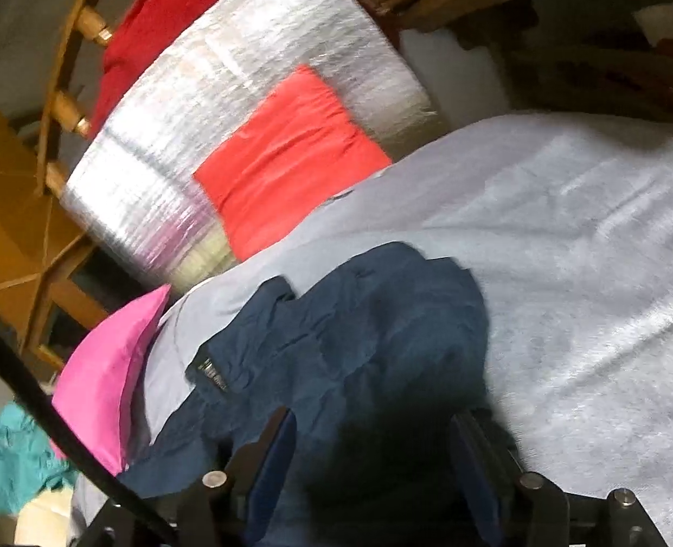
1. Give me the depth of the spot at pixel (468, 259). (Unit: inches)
10.1 inches.
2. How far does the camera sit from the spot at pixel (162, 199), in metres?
0.845 metres.
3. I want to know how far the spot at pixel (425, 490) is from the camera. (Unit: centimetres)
12.4 centimetres.
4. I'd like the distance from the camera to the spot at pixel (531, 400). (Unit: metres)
0.151 metres.
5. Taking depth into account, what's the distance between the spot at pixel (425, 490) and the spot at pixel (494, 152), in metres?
0.376 metres.
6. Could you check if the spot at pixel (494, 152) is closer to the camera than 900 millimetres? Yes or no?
Yes.
